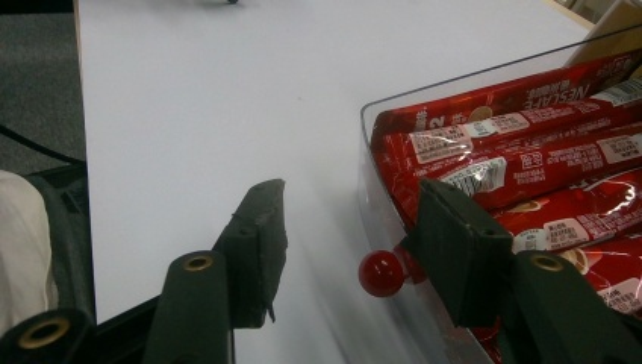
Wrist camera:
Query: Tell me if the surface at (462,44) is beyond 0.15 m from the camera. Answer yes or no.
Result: Yes.
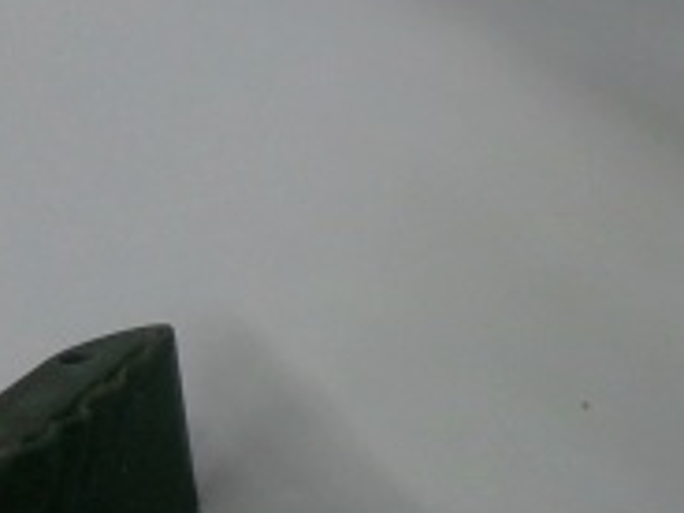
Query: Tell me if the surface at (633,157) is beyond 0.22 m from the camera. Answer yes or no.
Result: No.
